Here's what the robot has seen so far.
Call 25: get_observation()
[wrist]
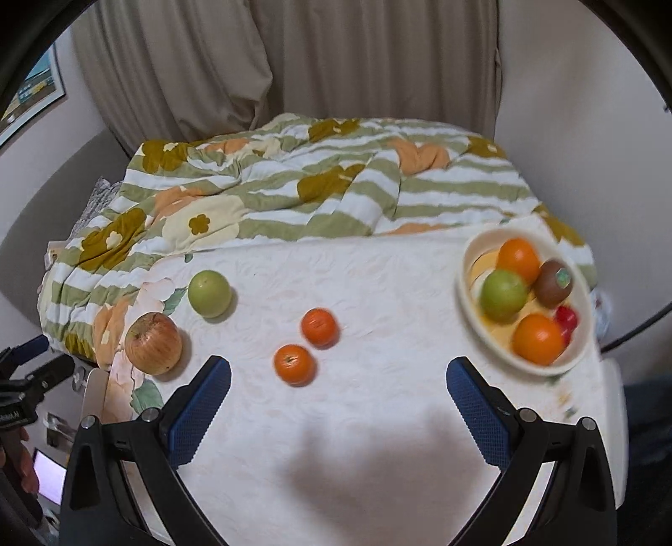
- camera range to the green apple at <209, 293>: 25.8 centimetres
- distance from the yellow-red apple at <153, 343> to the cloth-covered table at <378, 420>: 23.3 centimetres
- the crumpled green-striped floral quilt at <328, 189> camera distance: 66.4 centimetres
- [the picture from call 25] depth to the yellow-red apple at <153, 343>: 21.0 centimetres
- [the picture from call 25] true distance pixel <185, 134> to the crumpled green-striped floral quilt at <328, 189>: 103.3 centimetres
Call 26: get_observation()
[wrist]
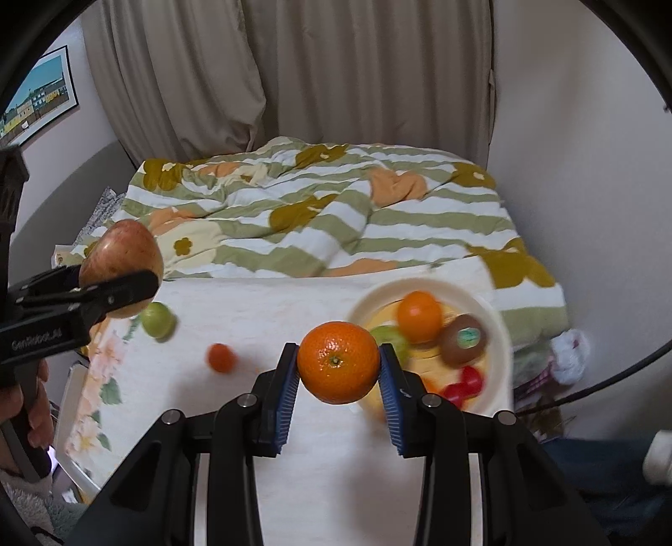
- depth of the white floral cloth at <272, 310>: 34.5 centimetres
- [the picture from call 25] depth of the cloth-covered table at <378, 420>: 20.8 centimetres
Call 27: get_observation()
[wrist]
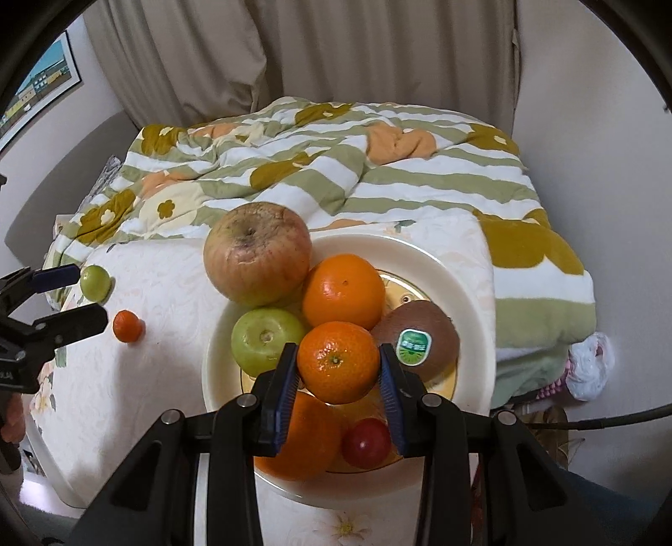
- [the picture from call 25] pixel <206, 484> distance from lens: 17.4 centimetres
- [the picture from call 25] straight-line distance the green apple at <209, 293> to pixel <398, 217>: 50.7 centimetres
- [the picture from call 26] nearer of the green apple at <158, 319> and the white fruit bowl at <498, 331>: the white fruit bowl
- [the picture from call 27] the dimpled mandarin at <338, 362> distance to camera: 10.4 centimetres
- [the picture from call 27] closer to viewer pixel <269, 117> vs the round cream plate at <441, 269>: the round cream plate at <441, 269>
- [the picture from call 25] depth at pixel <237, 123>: 106.9 centimetres
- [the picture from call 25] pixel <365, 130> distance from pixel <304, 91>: 44.3 centimetres
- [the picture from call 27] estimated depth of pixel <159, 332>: 22.3 centimetres
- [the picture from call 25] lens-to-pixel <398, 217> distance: 62.7 centimetres
